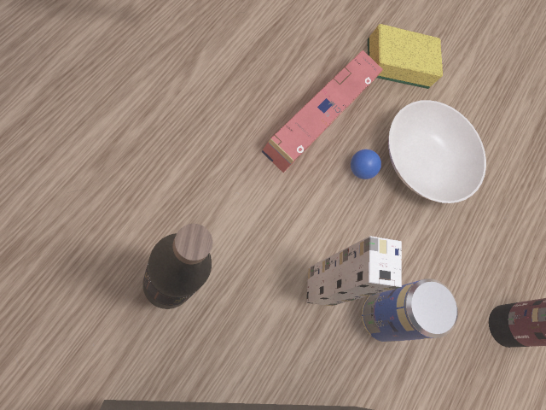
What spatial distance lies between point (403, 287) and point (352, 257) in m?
0.099

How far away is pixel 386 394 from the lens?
649 millimetres

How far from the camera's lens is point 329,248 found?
686mm

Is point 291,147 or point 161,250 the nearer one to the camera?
point 161,250

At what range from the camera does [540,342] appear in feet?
2.131

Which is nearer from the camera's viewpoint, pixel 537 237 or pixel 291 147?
pixel 291 147

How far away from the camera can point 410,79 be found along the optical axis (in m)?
0.793

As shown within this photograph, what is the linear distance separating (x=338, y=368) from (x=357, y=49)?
482mm

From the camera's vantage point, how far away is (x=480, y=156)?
2.474 feet

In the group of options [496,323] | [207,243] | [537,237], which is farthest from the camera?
[537,237]

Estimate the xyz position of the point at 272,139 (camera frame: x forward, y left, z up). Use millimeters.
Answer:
(657, 1, 85)

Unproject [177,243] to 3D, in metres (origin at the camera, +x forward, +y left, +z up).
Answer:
(0.396, 0.075, -0.031)

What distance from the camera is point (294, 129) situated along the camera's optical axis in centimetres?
67.1

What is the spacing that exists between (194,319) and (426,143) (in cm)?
43.8

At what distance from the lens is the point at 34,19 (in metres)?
0.662

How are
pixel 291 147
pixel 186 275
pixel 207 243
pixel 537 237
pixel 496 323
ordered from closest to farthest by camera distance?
1. pixel 207 243
2. pixel 186 275
3. pixel 291 147
4. pixel 496 323
5. pixel 537 237

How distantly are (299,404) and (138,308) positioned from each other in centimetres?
22.6

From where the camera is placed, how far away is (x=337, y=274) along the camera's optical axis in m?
0.569

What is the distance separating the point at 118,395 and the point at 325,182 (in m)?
0.379

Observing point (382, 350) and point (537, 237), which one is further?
point (537, 237)

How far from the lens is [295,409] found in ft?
1.755

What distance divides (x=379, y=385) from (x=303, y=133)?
34.2 centimetres

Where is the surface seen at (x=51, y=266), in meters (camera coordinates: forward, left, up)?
(0.581, 0.255, -0.071)
